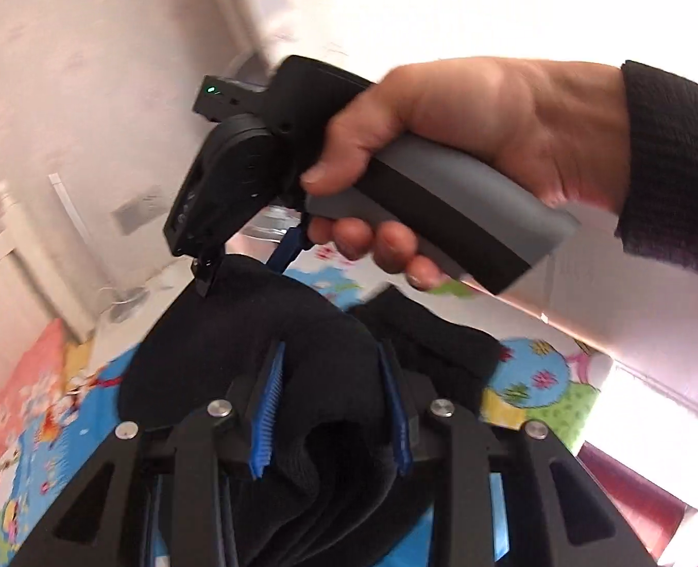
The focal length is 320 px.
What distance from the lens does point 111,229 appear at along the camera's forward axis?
75.9 centimetres

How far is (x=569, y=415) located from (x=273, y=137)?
0.313 meters

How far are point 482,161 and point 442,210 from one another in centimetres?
2.4

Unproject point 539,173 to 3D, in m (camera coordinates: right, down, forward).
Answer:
(0.066, -0.037, 0.090)

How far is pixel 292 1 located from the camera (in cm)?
38.1

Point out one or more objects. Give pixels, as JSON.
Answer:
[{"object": "white cabinet door", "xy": [644, 312]}, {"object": "bright cartoon-print bed sheet", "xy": [26, 446]}, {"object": "pants", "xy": [252, 343]}]

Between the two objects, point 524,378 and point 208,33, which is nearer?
point 524,378

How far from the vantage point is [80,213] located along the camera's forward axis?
0.680 m

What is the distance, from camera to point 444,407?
0.083 meters

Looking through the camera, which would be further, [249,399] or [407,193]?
[407,193]

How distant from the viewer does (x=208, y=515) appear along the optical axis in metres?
0.044

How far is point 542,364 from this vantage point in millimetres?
273

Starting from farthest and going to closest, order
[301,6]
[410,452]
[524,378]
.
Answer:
[301,6] → [524,378] → [410,452]

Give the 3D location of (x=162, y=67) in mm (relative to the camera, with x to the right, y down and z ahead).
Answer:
(-551, -644, 661)

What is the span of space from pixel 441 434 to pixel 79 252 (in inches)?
42.17

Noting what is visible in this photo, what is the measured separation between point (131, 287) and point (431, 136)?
3.435ft

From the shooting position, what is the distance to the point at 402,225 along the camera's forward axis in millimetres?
123

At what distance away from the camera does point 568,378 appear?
248 millimetres
